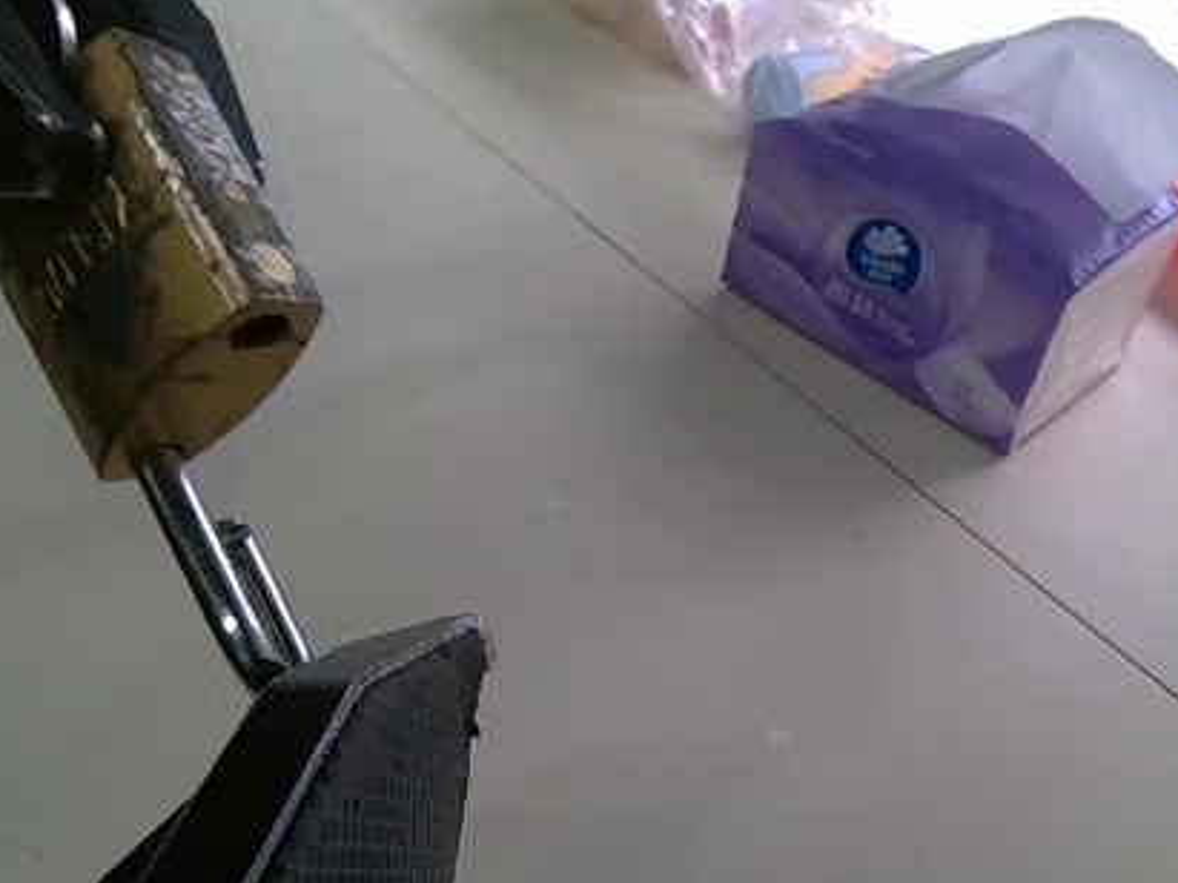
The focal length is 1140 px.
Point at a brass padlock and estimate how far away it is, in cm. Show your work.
Position in the image: (164, 302)
Edges: (19, 315), (255, 187)
Size in pixels = √((255 − 19)² + (315 − 187)²) = 268 px
True size ≈ 2.4 cm
Depth = focal length × true size ÷ size in pixels = 1140 × 2.4 ÷ 268 = 10.2 cm
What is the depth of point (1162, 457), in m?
0.376
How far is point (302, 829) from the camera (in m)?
0.066
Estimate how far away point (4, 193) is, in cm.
9.6
